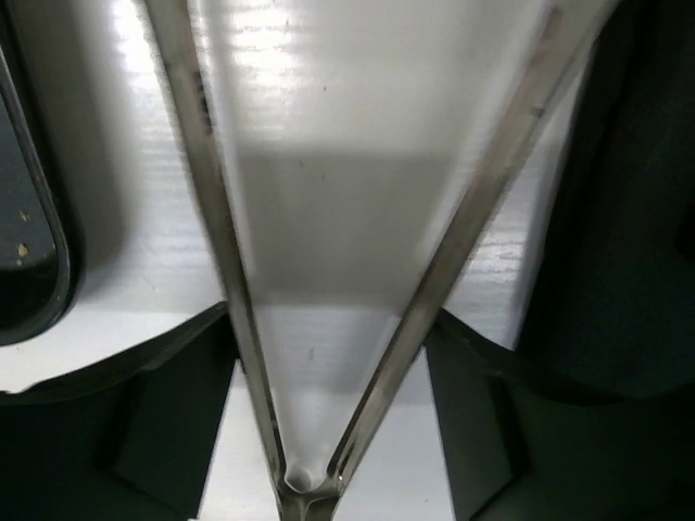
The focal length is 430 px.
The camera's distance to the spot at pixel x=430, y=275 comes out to 145 millimetres.
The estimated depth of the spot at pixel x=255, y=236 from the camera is 139 millimetres.
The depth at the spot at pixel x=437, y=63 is 115 millimetres.
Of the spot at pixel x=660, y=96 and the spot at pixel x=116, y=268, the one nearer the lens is the spot at pixel x=660, y=96.
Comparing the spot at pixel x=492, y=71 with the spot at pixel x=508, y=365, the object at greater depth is the spot at pixel x=492, y=71.
